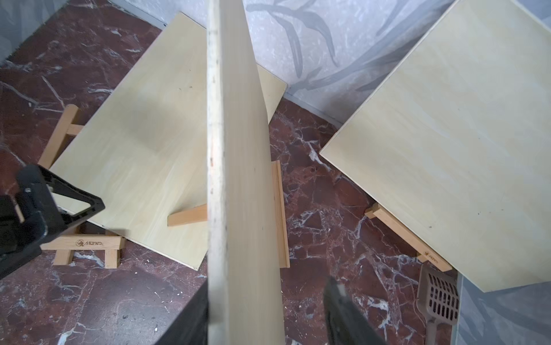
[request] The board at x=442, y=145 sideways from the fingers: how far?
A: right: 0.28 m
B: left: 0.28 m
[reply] A
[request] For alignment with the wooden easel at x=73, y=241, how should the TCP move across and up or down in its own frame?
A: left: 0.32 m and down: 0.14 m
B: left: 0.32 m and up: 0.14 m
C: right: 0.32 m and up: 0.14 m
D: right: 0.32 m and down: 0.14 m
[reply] A
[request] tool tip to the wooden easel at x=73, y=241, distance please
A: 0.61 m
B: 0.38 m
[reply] B
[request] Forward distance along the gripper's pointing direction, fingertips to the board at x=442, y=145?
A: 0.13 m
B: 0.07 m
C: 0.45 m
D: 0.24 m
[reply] D
